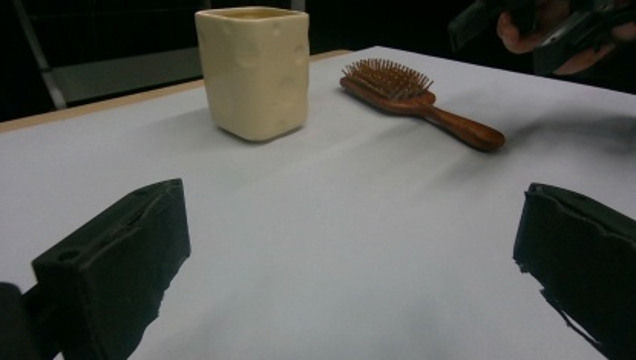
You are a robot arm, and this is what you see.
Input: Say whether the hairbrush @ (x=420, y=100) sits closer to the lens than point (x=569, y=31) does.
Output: no
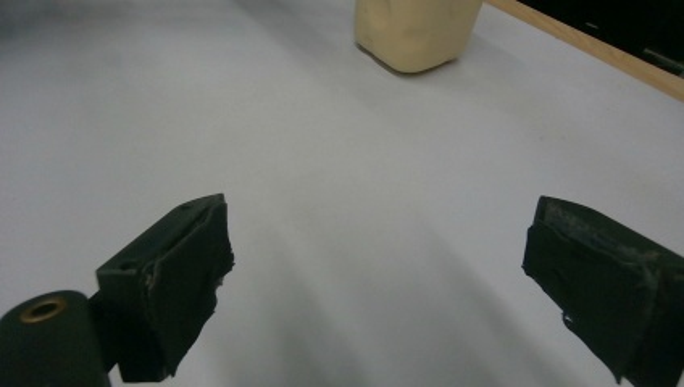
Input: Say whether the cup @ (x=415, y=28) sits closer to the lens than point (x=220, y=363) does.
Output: no
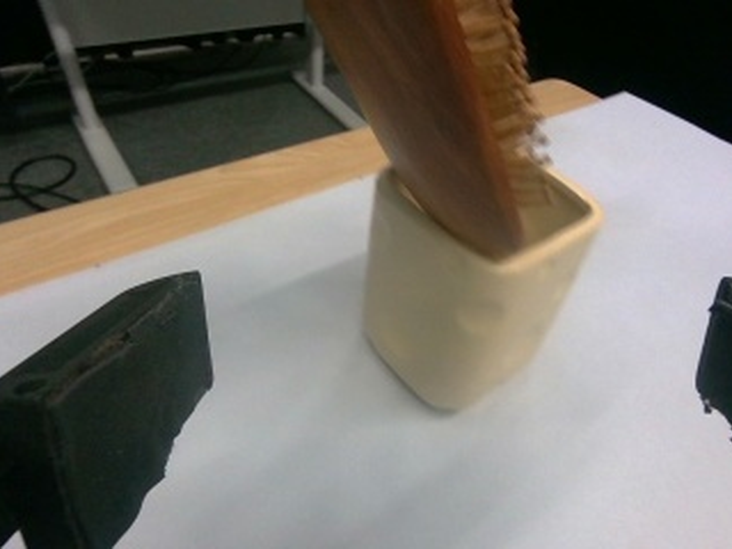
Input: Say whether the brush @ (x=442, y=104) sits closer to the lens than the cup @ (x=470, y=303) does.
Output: yes
